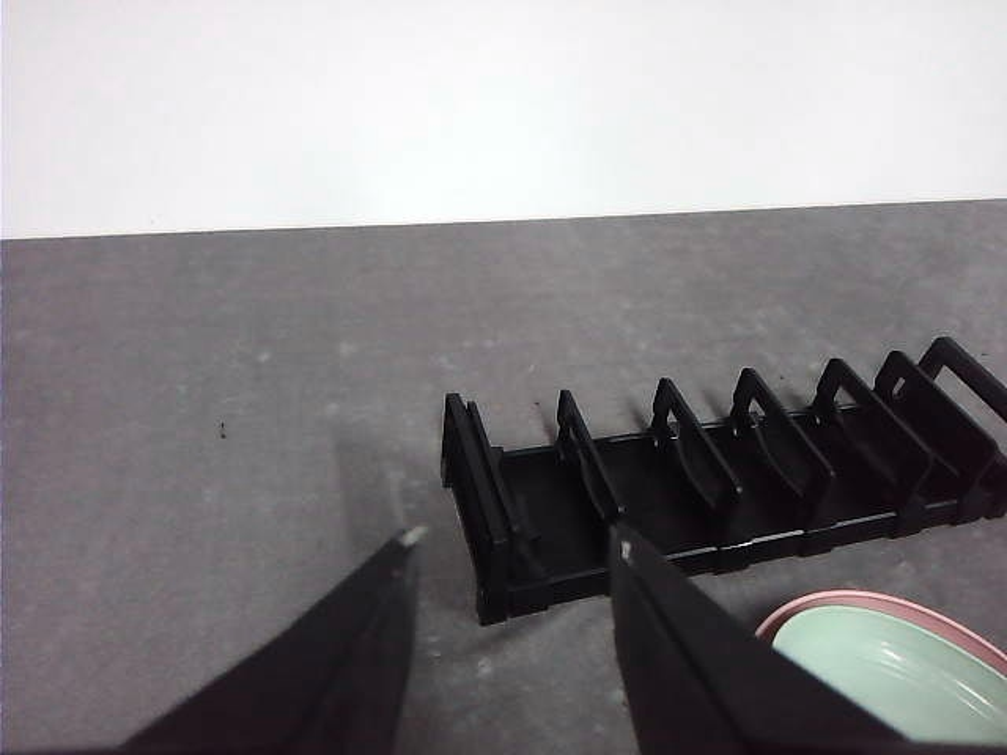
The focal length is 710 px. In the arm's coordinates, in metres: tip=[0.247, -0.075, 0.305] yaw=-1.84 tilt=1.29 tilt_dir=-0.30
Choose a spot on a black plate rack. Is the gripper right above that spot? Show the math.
Black plate rack: pixel (707, 489)
Going straight down, the gripper lands: below the image
Offset right in the image ≈ 0.146 m
Offset up in the image ≈ 0.253 m
Image right, in the arm's axes = (cos(yaw), sin(yaw)) = (cos(-1.84), sin(-1.84)) = (-0.266, -0.964)
Image up, in the arm's axes = (-sin(yaw), cos(yaw)) = (0.964, -0.266)
Move = offset right · image right + offset up · image up = 0.146 · (-0.266, -0.964) + 0.253 · (0.964, -0.266) = (0.205, -0.208) m
New position = tip + move = (0.247, -0.075) + (0.205, -0.208) = (0.452, -0.283) m
Distance to move = √(0.205² + (-0.208)²) = 0.292 m
Lined up (within 0.02 m)? 0.292 ≥ 0.02, so no
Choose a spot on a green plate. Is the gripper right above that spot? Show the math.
Green plate: pixel (897, 669)
Going straight down, the gripper lands: below the image
Offset right in the image ≈ 0.250 m
Offset up in the image ≈ 0.158 m
Image right, in the arm's axes = (cos(yaw), sin(yaw)) = (cos(-1.84), sin(-1.84)) = (-0.266, -0.964)
Image up, in the arm's axes = (-sin(yaw), cos(yaw)) = (0.964, -0.266)
Move = offset right · image right + offset up · image up = 0.250 · (-0.266, -0.964) + 0.158 · (0.964, -0.266) = (0.086, -0.283) m
New position = tip + move = (0.247, -0.075) + (0.086, -0.283) = (0.333, -0.358) m
Distance to move = √(0.086² + (-0.283)²) = 0.296 m
Lined up (within 0.02 m)? 0.296 ≥ 0.02, so no
